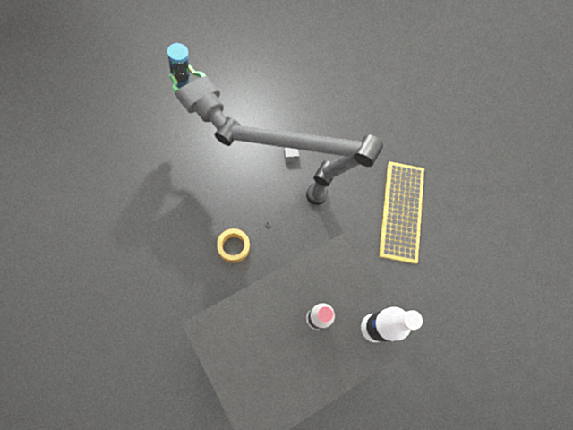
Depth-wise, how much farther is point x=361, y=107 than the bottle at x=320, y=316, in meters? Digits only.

0.82

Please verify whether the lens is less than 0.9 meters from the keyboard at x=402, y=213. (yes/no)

no

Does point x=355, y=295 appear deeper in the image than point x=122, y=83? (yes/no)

no

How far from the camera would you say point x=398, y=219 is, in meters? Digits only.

1.50

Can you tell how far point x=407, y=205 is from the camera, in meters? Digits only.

1.52

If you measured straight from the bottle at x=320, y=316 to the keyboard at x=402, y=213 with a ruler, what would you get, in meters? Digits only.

0.79

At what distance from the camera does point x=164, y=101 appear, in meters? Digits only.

1.58

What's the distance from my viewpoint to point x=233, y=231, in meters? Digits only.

1.40

